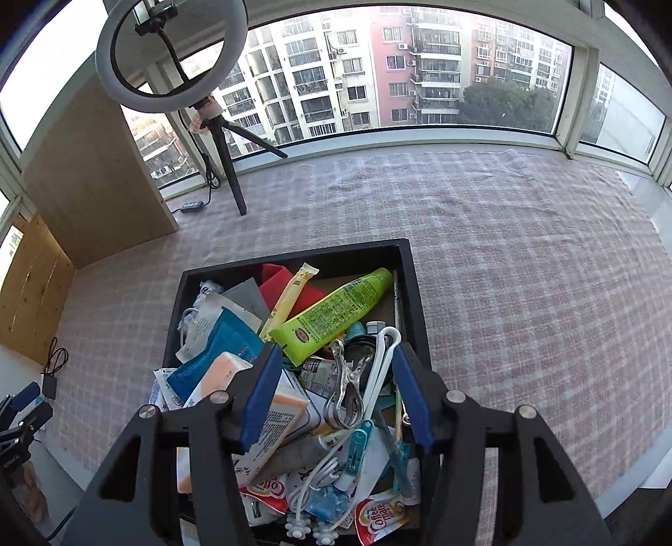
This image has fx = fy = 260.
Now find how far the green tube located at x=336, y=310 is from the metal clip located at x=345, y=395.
Around 8.8 cm.
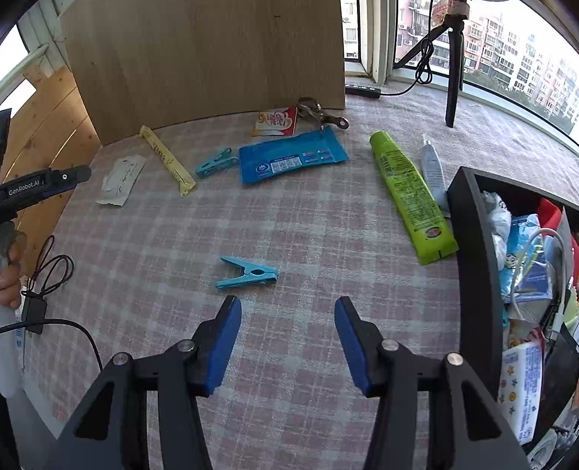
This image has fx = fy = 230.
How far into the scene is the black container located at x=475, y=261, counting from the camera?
Maybe 14.4 cm.
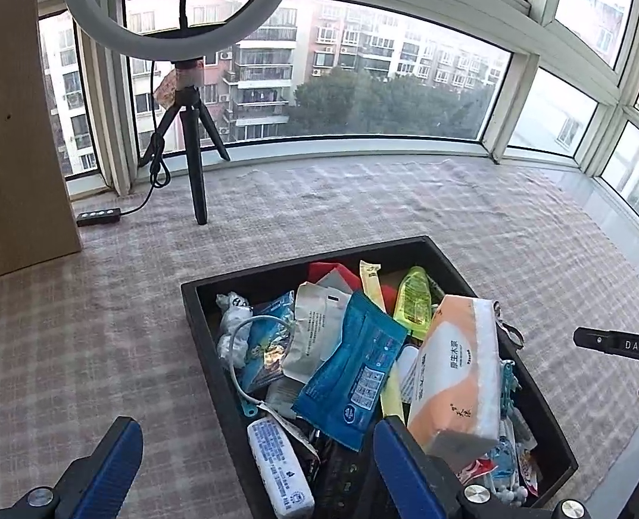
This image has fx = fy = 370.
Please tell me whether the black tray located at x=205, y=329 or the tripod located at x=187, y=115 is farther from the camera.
That's the tripod.
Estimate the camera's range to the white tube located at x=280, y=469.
It's roughly 20.7 cm from the lens.
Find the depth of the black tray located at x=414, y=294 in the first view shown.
It's 25.8 cm away.
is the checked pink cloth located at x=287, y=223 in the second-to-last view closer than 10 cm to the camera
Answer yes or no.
No
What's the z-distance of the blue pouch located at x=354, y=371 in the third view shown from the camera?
It's 28.0 cm away.
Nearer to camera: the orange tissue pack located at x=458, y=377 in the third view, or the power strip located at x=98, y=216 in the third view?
The orange tissue pack, it seems.
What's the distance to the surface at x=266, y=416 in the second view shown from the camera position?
It's about 13.9 cm away.
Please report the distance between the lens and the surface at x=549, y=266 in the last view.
Around 59.1 cm.
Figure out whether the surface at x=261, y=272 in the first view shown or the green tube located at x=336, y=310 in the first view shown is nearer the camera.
That would be the green tube located at x=336, y=310 in the first view shown.
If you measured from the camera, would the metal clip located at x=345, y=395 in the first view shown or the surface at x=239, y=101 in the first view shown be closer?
The metal clip located at x=345, y=395 in the first view shown is closest.
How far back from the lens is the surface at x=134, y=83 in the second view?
Its depth is about 27.7 cm.
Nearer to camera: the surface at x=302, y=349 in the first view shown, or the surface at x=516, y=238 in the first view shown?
Closer: the surface at x=302, y=349 in the first view shown
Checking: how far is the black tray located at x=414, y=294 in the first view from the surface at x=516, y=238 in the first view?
21.4 cm or so.
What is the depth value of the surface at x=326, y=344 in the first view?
That's 25.2 cm.
